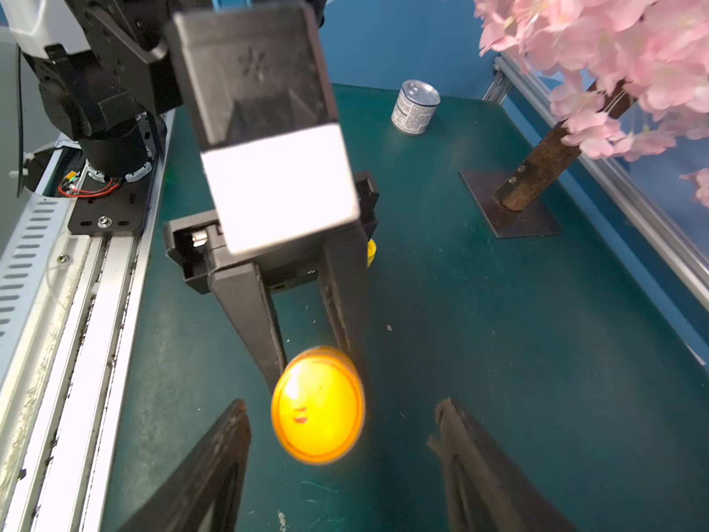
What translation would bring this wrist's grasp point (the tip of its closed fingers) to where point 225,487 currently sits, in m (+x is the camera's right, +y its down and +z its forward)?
(-0.031, 0.011, -0.015)

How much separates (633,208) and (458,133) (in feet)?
1.060

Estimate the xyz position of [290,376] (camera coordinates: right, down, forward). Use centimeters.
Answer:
(-2.3, 3.5, 10.5)

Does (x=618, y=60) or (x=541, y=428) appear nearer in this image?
(x=618, y=60)

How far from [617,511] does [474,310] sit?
0.221 metres

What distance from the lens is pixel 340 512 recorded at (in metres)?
0.262

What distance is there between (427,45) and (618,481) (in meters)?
0.709

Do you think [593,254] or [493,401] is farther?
[593,254]

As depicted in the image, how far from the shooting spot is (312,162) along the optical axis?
6.9 centimetres

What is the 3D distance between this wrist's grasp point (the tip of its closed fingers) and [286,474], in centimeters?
21.3

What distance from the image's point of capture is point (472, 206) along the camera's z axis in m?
0.522

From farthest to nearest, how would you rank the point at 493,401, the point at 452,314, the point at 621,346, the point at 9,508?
the point at 621,346, the point at 452,314, the point at 493,401, the point at 9,508

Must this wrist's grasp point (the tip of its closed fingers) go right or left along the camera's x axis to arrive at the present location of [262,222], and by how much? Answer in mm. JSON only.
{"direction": "left", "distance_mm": 17}

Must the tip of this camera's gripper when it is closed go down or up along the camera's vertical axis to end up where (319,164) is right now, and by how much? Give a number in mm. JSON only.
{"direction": "up", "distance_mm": 68}

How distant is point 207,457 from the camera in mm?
71

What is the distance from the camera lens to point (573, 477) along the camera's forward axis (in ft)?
1.099

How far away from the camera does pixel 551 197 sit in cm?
60.2

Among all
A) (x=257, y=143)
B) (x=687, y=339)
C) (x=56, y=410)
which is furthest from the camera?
(x=687, y=339)

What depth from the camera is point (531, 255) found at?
1.628ft

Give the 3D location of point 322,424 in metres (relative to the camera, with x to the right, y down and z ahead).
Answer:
(-0.011, 0.049, 0.102)

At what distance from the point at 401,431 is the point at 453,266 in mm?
224

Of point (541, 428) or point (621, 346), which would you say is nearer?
point (541, 428)

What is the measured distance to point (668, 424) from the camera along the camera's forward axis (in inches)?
15.93

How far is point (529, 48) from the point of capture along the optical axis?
0.213 meters

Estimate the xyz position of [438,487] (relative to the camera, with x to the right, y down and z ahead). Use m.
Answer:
(0.077, 0.191, 0.293)

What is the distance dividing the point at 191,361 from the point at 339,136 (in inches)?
11.31

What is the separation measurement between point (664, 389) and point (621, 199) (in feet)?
0.897
